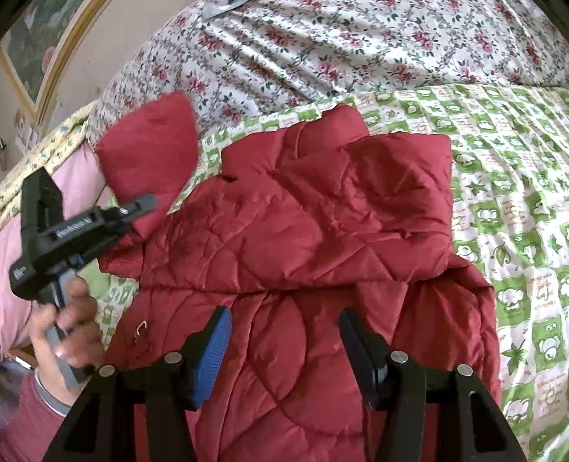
Out of the surface at (205, 140) and the surface at (462, 336), which one is the farther away? Answer in a sentence.
The surface at (205, 140) is the more distant one.
How much farther from the viewer is the surface at (164, 313) than the surface at (296, 372), in millimetres? Tell me briefly.
109 millimeters, approximately.
Give a pixel on a red quilted jacket, and its distance along the optical axis in millimetres. Not visible? Then just say null.
(317, 231), 229 millimeters
